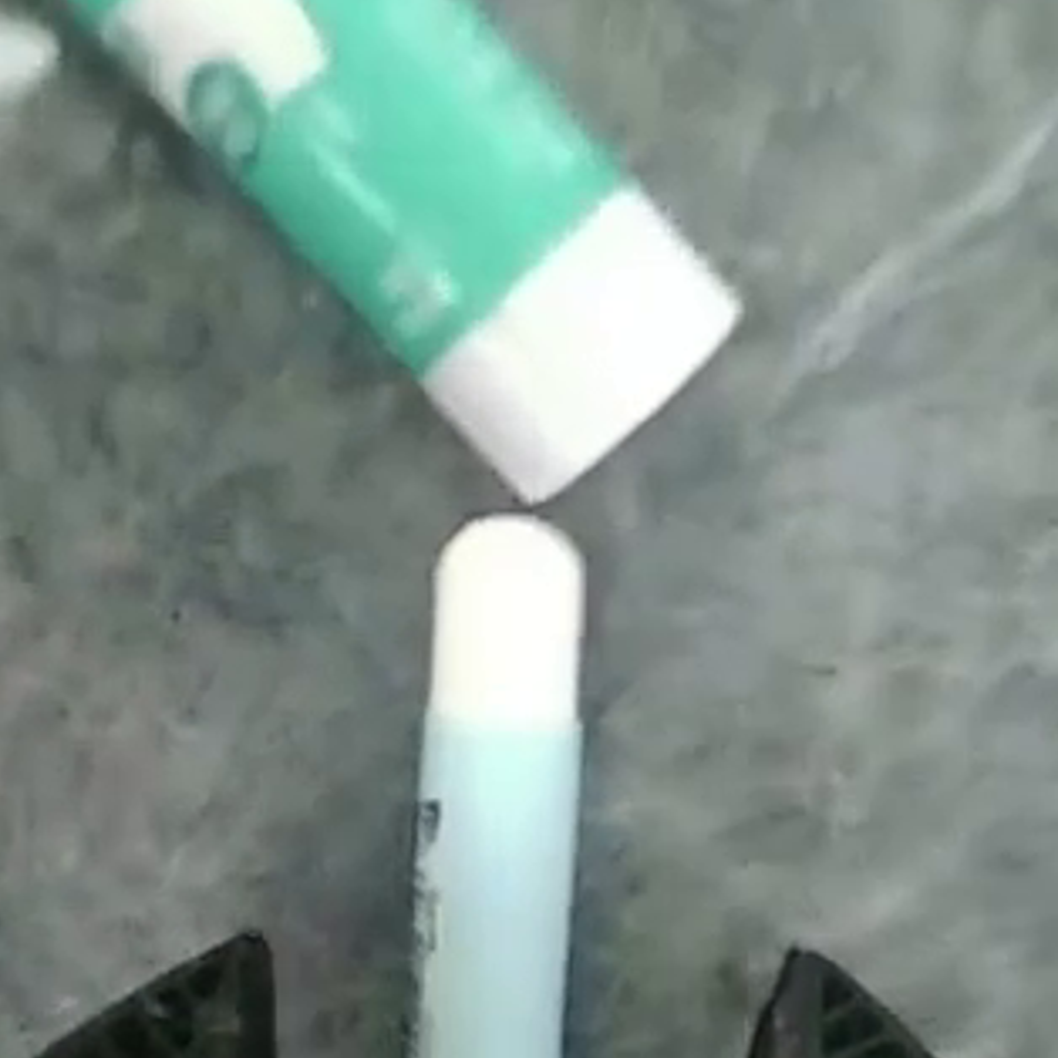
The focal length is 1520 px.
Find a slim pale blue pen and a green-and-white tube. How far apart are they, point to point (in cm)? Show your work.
Slim pale blue pen: at (493, 918), depth: about 11.6 cm
Green-and-white tube: at (372, 139), depth: about 10.1 cm
Difference across the image: about 5.4 cm
Depth difference = 11.6 - 10.1 = 1.5 cm
Total distance = sqrt(difference across the image^2 + depth difference^2) = sqrt(5.4^2 + 1.5^2) = 5.6 cm
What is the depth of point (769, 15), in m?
0.116
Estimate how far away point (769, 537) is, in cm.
12.2
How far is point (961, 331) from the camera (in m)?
0.120
